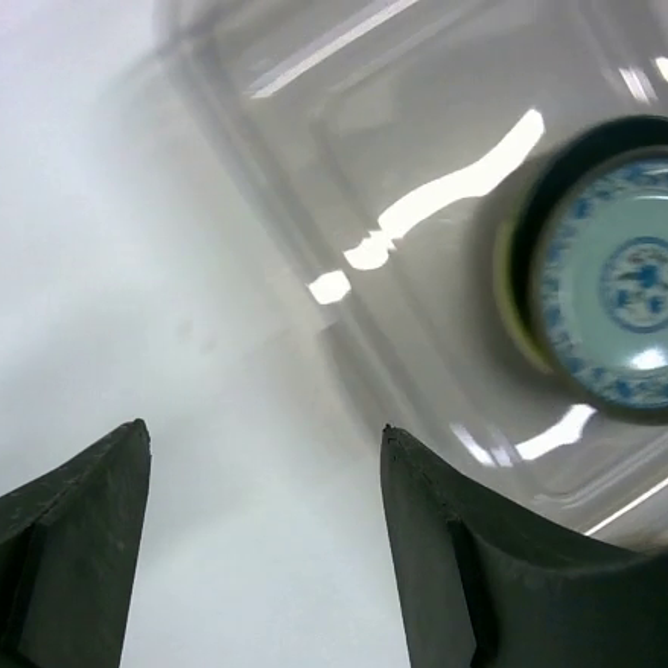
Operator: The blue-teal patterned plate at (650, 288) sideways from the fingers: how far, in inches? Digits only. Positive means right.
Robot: 7.9
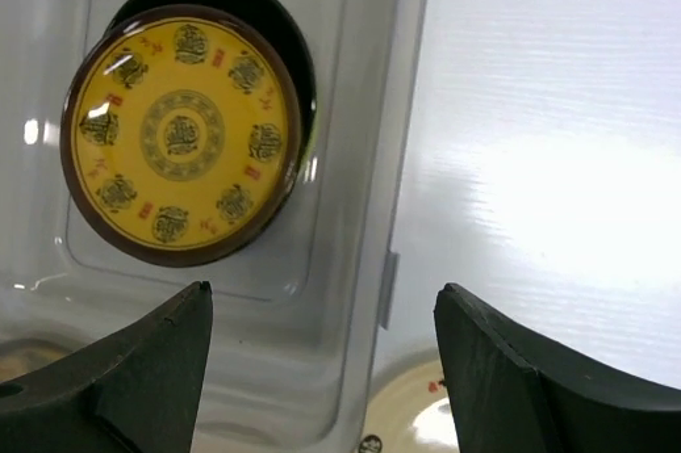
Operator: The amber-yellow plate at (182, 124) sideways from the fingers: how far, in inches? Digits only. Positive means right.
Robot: -3.4
